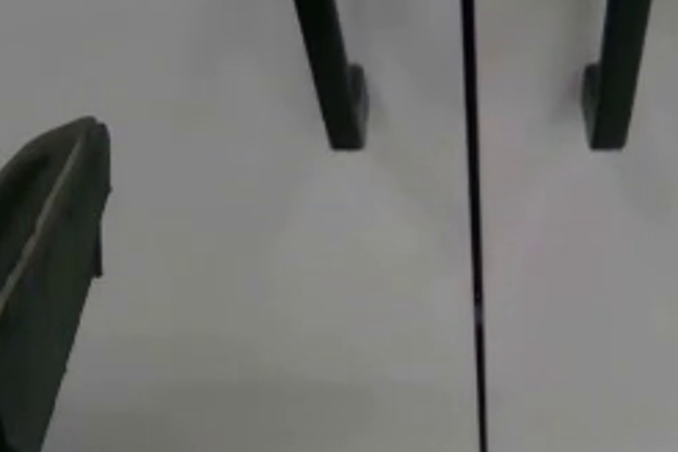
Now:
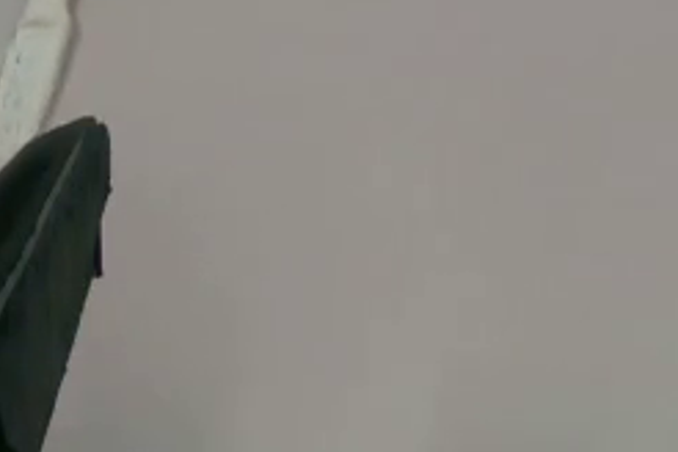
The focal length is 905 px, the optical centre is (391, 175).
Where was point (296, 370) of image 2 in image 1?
out of view
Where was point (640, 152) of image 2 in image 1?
out of view
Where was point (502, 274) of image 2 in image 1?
out of view
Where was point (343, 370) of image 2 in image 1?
out of view
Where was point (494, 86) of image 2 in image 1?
out of view
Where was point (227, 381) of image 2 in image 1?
out of view
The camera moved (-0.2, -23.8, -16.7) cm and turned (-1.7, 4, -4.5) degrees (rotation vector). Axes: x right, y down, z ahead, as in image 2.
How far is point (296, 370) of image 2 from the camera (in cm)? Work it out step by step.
Match in image 1: out of view, so can't triangulate
Estimated depth ≈ 32.3 cm
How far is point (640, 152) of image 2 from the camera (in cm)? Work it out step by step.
Match in image 1: out of view, so can't triangulate
Estimated depth ≈ 38.6 cm
